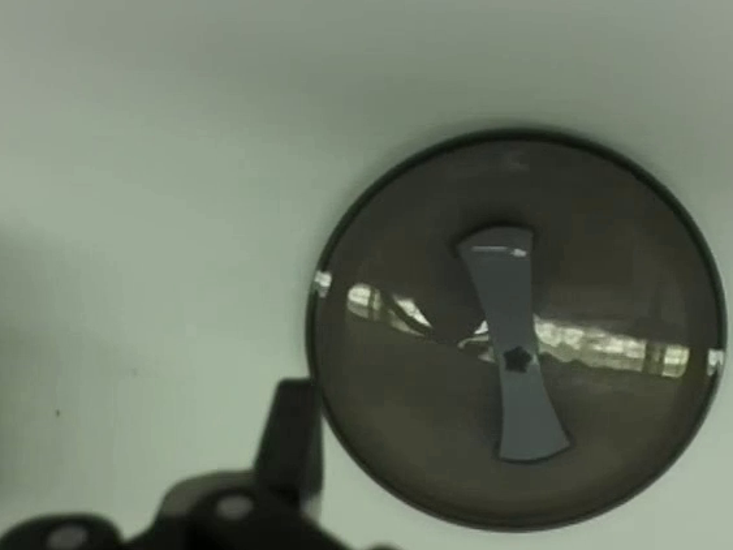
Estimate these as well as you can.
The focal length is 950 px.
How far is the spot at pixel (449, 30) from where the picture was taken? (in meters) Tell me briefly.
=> Maybe 0.247 metres.
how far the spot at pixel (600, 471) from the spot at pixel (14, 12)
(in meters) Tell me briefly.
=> Around 0.201 metres, point to point.
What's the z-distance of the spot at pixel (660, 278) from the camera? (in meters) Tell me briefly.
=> Maybe 0.253 metres.
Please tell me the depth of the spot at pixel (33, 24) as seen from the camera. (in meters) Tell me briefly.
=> Roughly 0.256 metres.
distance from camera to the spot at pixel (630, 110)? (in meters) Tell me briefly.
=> It's 0.247 metres away.
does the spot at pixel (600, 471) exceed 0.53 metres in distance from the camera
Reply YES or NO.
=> NO
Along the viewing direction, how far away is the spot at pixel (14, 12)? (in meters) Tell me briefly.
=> Close to 0.255 metres.
